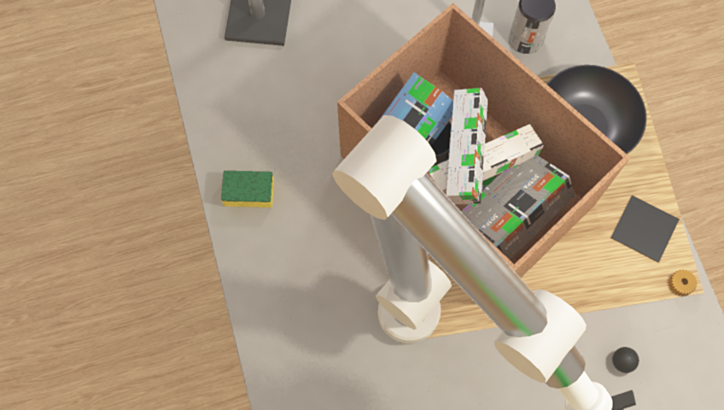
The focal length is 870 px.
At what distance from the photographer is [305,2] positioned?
1688 millimetres

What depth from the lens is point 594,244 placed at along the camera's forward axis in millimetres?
1522

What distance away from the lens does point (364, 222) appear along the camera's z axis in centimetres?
153.8

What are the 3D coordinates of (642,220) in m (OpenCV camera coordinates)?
(0.492, 0.028, 1.532)

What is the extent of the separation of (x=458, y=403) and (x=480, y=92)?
1.668 feet

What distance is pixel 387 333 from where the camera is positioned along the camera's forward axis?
4.788ft

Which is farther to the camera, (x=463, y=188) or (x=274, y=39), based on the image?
(x=274, y=39)

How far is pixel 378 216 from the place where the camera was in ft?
3.21

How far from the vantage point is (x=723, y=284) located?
86.71 inches

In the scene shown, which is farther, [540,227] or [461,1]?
[461,1]

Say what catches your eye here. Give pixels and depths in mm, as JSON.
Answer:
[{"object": "ball", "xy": [625, 360], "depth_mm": 1416}, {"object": "box", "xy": [520, 204], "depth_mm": 1430}]

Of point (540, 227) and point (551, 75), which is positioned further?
point (551, 75)

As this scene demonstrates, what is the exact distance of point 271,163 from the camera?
1.58m

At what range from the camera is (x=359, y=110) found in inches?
57.29

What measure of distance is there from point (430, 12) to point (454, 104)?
0.34 m

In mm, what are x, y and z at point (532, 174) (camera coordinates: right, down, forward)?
(284, -50, 1453)

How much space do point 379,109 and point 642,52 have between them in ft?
3.92

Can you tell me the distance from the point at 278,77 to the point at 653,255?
0.75 metres
